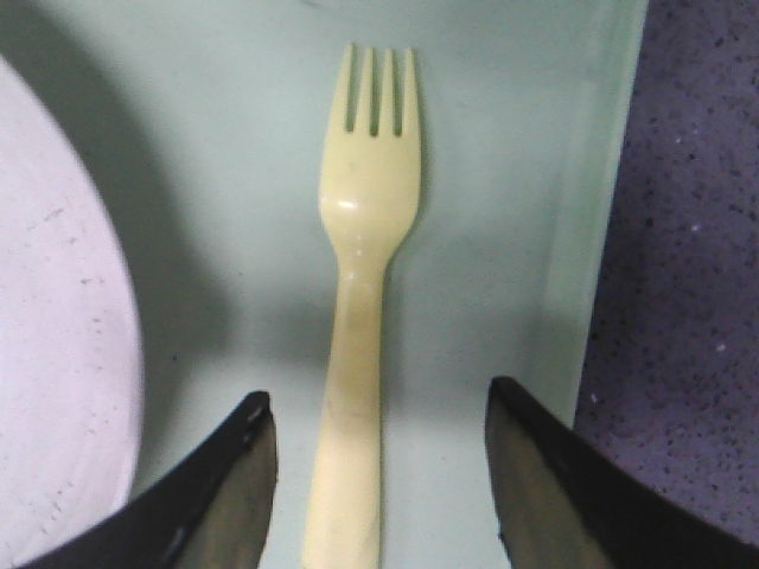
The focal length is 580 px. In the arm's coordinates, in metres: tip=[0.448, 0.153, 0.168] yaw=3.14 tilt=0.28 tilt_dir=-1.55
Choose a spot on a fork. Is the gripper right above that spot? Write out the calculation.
Fork: pixel (372, 160)
Going straight down, the gripper lands at: (390, 369)
Gap right in the picture ≈ -0.003 m
Gap up in the picture ≈ 0.058 m
Picture right, in the arm's axes = (cos(yaw), sin(yaw)) = (cos(3.14), sin(3.14)) = (-1.000, 0.002)
Picture up, in the arm's axes = (-sin(yaw), cos(yaw)) = (-0.002, -1.000)
Move = gap right × picture right + gap up × picture up = -0.003 × (-1.000, 0.002) + 0.058 × (-0.002, -1.000) = (0.003, -0.058) m
New position = tip + move = (0.448, 0.153) + (0.003, -0.058) = (0.451, 0.095) m
Distance to move = √(0.003² + (-0.058)²) = 0.058 m
Lined up (within 0.02 m)? 0.058 ≥ 0.02, so no
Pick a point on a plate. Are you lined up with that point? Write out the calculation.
Plate: pixel (69, 338)
Going straight down, the gripper lands at: (390, 369)
Gap right in the picture ≈ -0.083 m
Gap up in the picture ≈ 0.014 m
Picture right, in the arm's axes = (cos(yaw), sin(yaw)) = (cos(3.14), sin(3.14)) = (-1.000, 0.002)
Picture up, in the arm's axes = (-sin(yaw), cos(yaw)) = (-0.002, -1.000)
Move = gap right × picture right + gap up × picture up = -0.083 × (-1.000, 0.002) + 0.014 × (-0.002, -1.000) = (0.083, -0.014) m
New position = tip + move = (0.448, 0.153) + (0.083, -0.014) = (0.531, 0.139) m
Distance to move = √(0.083² + (-0.014)²) = 0.084 m
Lined up (within 0.02 m)? 0.084 ≥ 0.02, so no
